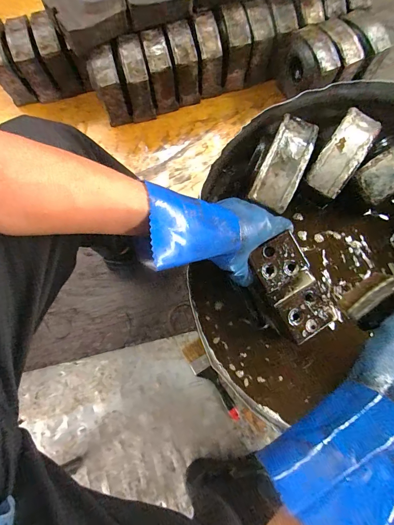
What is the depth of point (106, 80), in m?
0.865
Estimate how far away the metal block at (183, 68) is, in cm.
91.9
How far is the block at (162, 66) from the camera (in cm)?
90.4
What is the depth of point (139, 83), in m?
0.877
